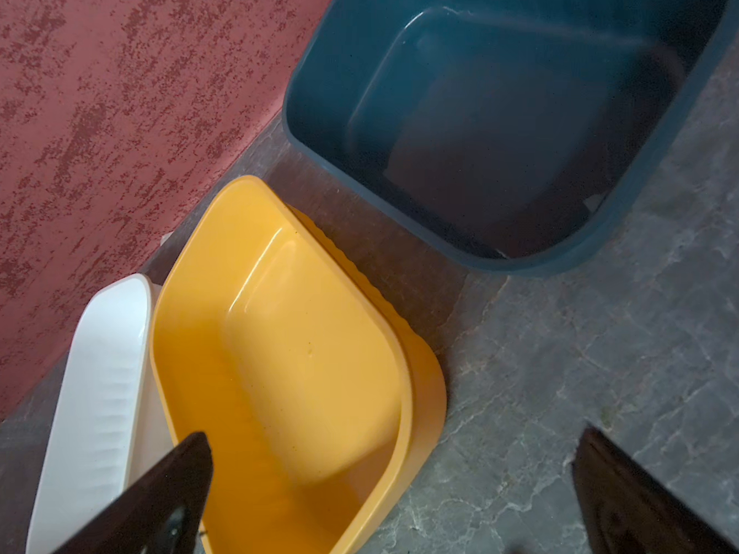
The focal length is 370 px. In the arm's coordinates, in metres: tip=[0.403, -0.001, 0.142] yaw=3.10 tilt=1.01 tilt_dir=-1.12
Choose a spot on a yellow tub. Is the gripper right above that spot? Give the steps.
Yellow tub: pixel (293, 366)
Where the gripper would land: (532, 426)
Offset right in the image: about -0.174 m
Offset up in the image: about 0.036 m
Image right, in the arm's axes = (cos(yaw), sin(yaw)) = (cos(3.10), sin(3.10)) = (-0.999, 0.042)
Image up, in the arm's axes = (-sin(yaw), cos(yaw)) = (-0.042, -0.999)
Move = offset right * image right + offset up * image up = -0.174 * (-0.999, 0.042) + 0.036 * (-0.042, -0.999) = (0.172, -0.043) m
New position = tip + move = (0.403, -0.001) + (0.172, -0.043) = (0.575, -0.044) m
Distance to move = sqrt(0.172^2 + (-0.043)^2) = 0.177 m
Lined up (within 0.02 m)? 0.177 >= 0.02, so no
